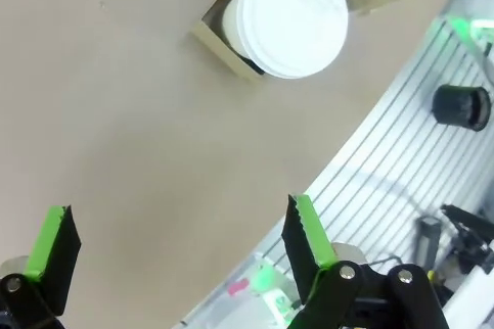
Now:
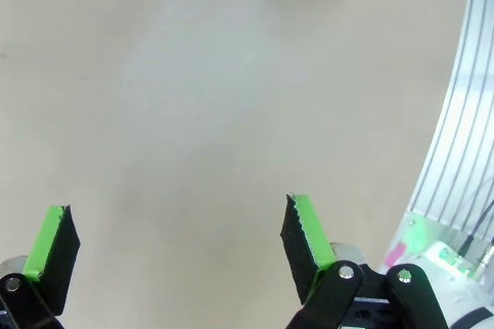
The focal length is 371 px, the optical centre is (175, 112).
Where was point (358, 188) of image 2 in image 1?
[208, 234]
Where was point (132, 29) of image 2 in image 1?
[79, 65]
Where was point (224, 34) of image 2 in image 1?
[145, 93]
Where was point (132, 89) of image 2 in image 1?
[65, 111]
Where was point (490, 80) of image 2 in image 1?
[374, 180]
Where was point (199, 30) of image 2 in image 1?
[128, 84]
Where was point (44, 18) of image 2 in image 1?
[16, 31]
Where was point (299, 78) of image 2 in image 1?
[189, 144]
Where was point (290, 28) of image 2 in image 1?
[197, 105]
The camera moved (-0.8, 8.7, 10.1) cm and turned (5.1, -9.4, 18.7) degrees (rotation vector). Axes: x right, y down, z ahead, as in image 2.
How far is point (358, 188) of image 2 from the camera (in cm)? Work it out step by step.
Match in image 1: (208, 234)
Lens distortion: too large to triangulate
Depth by eye ≈ 31.7 cm
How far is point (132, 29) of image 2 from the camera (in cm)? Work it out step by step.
Match in image 1: (79, 65)
Lens distortion: small
Corrected for the turn = (79, 65) rotated by (-5.1, 9.4, -18.7) degrees = (137, 121)
Shift in y = 121 - 29 = 92 px
Pixels from centre = 121 - 112 = 9 px
Depth = (focal length × move down - pixels from centre × move ahead) / shift = (371 × 8.7 - 9 × 10.1) / 92 = (3227.7 - 90.9) / 92 = 3136.8 / 92 = 34.1 cm
